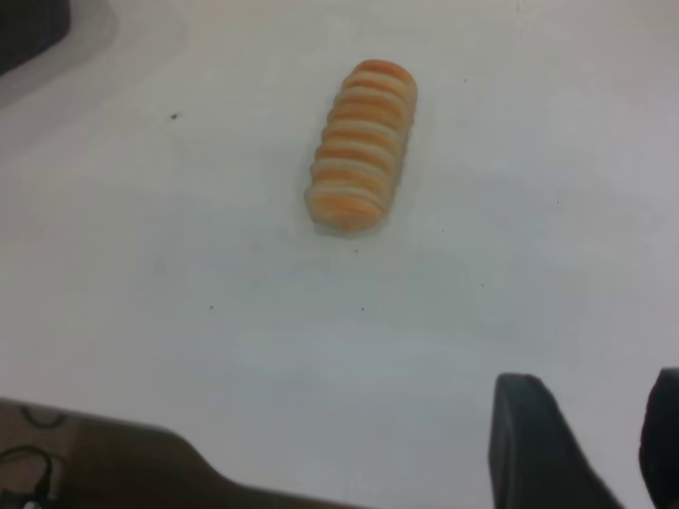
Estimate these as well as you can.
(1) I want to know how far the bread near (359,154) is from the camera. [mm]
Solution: Approximately 453 mm.
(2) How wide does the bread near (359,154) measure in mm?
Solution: Approximately 61 mm.
